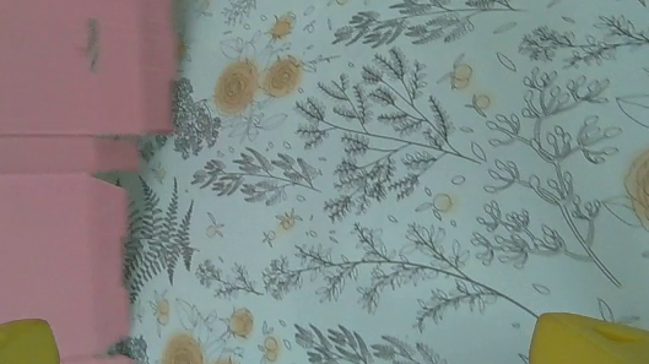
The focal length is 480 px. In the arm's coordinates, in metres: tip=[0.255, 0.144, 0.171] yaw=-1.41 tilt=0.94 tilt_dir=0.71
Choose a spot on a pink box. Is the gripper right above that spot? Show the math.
Pink box: pixel (21, 39)
Spot straight below the gripper: (497, 323)
Error right in the image ≈ -0.248 m
Error up in the image ≈ 0.183 m
Image right, in the arm's axes = (cos(yaw), sin(yaw)) = (cos(-1.41), sin(-1.41)) = (0.160, -0.987)
Image up, in the arm's axes = (-sin(yaw), cos(yaw)) = (0.987, 0.160)
Move = error right * image right + error up * image up = -0.248 * (0.160, -0.987) + 0.183 * (0.987, 0.160) = (0.141, 0.274) m
Goal = tip + move = (0.255, 0.144) + (0.141, 0.274) = (0.396, 0.418) m
Length of the move = sqrt(0.141^2 + 0.274^2) = 0.308 m
Lined up (within 0.02 m)? 0.308 >= 0.02, so no
